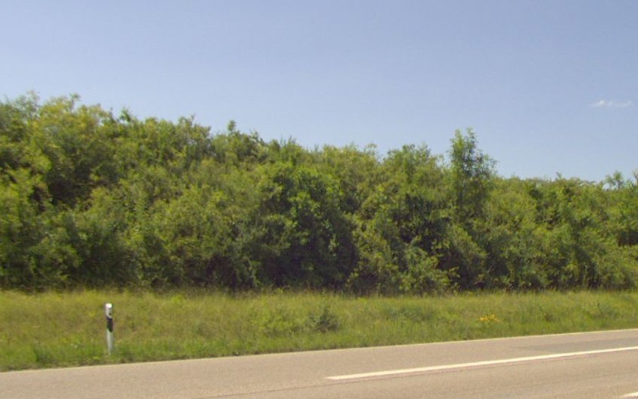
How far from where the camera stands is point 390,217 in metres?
30.5

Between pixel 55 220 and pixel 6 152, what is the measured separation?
4136 millimetres

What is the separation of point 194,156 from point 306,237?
241 inches

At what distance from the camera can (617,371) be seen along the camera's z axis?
1171 centimetres

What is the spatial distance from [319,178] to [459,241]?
7193mm

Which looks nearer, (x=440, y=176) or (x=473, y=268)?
(x=473, y=268)

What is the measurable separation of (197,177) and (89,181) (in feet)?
11.3

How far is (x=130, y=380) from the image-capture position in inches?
437

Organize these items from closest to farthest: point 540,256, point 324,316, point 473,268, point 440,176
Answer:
1. point 324,316
2. point 473,268
3. point 540,256
4. point 440,176

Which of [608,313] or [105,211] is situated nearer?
[105,211]

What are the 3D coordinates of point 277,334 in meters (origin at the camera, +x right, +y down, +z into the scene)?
(-1.07, 3.37, 19.28)

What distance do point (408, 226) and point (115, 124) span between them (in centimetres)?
1191

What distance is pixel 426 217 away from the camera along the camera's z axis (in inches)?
1193

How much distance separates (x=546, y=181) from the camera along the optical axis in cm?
4170

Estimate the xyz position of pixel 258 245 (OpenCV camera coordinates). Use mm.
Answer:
(-1965, 1481, 24825)

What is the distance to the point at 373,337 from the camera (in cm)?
1745

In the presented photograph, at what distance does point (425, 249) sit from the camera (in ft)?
98.9

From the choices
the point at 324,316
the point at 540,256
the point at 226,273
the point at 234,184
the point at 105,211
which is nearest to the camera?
the point at 324,316

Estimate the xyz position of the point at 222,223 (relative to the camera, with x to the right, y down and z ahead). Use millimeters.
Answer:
(-3113, 784, 24761)

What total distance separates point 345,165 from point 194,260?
9.56 metres

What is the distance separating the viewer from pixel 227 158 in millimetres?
29012

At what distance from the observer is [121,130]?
94.3 ft

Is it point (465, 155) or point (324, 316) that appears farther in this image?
point (465, 155)
